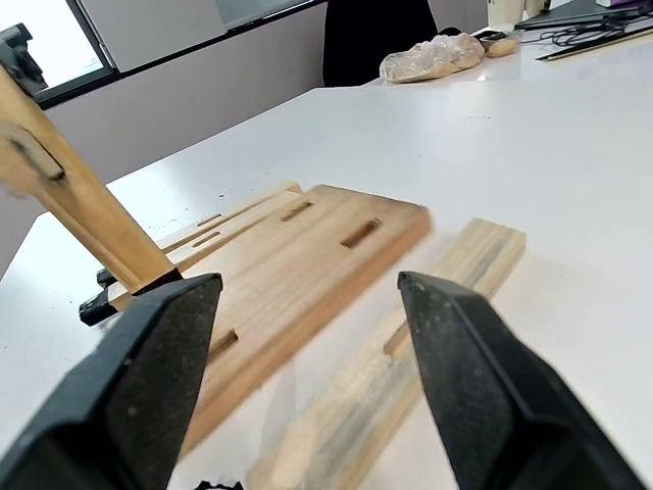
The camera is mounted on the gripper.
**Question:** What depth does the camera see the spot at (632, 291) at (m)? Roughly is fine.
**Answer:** 0.16 m.

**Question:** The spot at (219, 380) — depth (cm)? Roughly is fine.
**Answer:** 17 cm.

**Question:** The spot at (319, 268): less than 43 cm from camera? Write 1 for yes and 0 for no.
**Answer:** 1

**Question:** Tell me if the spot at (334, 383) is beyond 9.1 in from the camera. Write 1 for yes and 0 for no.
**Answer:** 0

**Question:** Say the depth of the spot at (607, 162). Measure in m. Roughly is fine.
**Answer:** 0.25 m.

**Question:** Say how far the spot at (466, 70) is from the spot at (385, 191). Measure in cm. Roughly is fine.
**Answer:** 43 cm.

